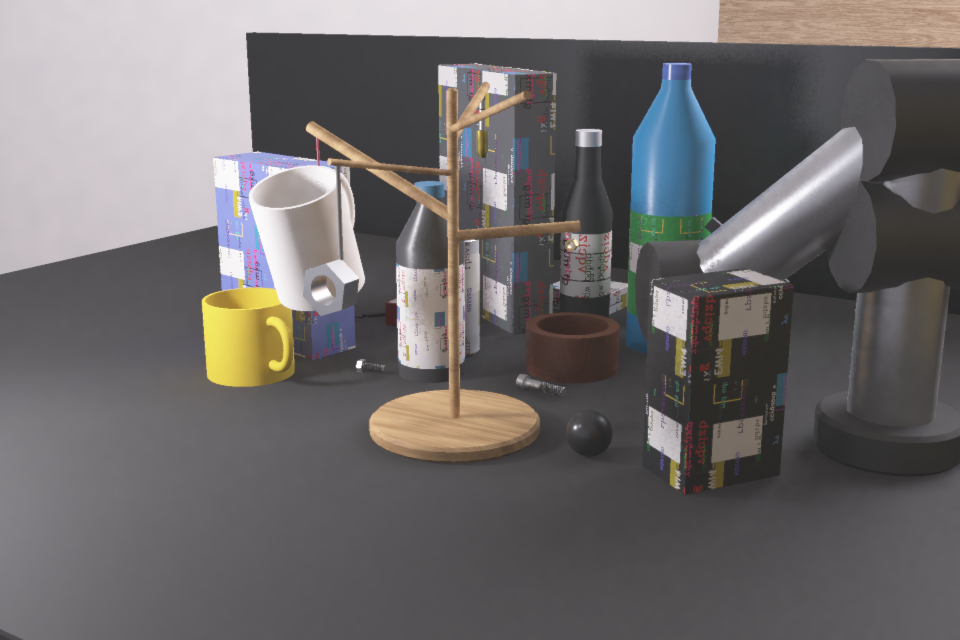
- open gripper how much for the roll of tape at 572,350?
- 0.095 meters
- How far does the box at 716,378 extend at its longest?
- 0.174 meters
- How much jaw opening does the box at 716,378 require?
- 0.111 meters
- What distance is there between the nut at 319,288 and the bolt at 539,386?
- 0.296 meters
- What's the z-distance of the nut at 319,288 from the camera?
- 0.929 meters
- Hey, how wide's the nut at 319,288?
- 0.049 meters
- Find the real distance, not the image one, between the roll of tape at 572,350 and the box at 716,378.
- 0.284 meters
